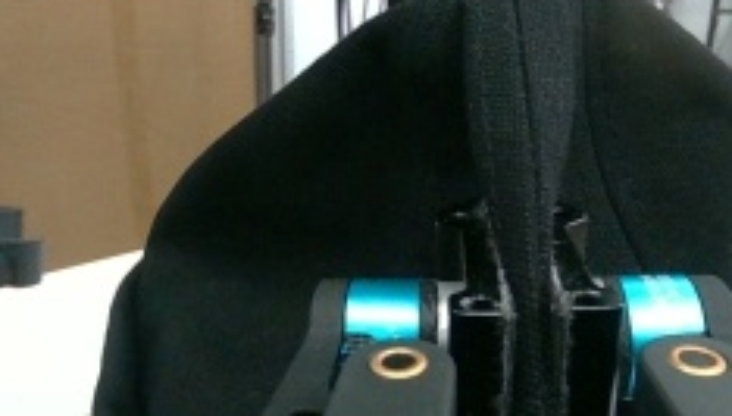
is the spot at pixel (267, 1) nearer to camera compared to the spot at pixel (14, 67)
no
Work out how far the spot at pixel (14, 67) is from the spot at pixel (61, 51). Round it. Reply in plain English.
Roughly 0.1 m.
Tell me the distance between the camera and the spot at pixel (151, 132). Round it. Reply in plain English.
Estimated at 1.8 m.
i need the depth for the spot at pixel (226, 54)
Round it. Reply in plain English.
It's 1.9 m away.
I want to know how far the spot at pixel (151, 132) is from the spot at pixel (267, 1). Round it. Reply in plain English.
Looks like 0.5 m.
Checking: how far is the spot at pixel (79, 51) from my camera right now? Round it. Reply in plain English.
Somewhere near 1.7 m.
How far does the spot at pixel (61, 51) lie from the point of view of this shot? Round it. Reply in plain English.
Around 1.7 m.
